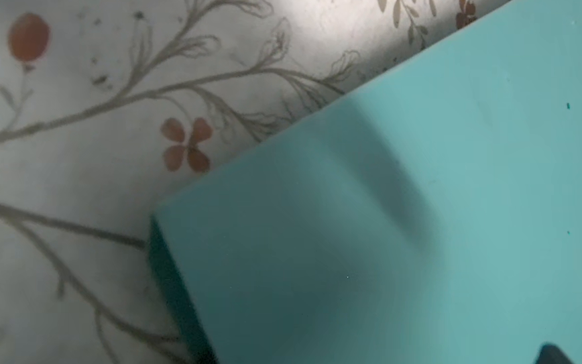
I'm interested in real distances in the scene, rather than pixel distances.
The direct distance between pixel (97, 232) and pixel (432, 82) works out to 8.9 cm.
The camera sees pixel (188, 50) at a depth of 10.4 cm.
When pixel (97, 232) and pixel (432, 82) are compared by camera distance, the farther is pixel (432, 82).
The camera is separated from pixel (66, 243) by 9.2 cm.
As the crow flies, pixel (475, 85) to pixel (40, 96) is 11.6 cm.
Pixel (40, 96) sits 8.9 cm from the camera.
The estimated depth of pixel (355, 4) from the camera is 13.2 cm.
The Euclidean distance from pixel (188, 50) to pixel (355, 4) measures 5.6 cm.
